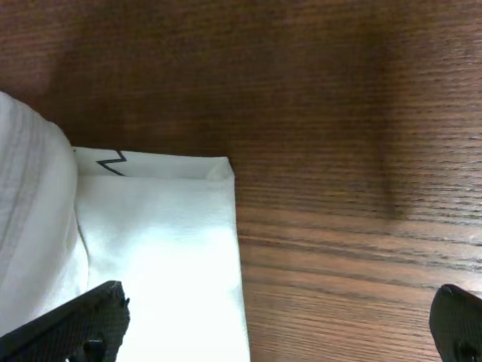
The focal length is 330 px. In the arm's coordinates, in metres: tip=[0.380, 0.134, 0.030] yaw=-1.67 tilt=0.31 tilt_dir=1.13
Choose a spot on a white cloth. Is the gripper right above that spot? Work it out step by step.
White cloth: at (152, 201)
Where the gripper would land: (308, 236)
Error right in the image ≈ -0.067 m
Error up in the image ≈ 0.009 m
Image right, in the arm's axes = (cos(yaw), sin(yaw)) = (cos(-1.67), sin(-1.67)) = (-0.099, -0.995)
Image up, in the arm's axes = (-sin(yaw), cos(yaw)) = (0.995, -0.099)
Move = error right * image right + error up * image up = -0.067 * (-0.099, -0.995) + 0.009 * (0.995, -0.099) = (0.016, 0.066) m
Goal = tip + move = (0.380, 0.134) + (0.016, 0.066) = (0.396, 0.200) m
Length of the move = sqrt(0.016^2 + 0.066^2) = 0.068 m
Lined up (within 0.02 m)? 0.068 >= 0.02, so no
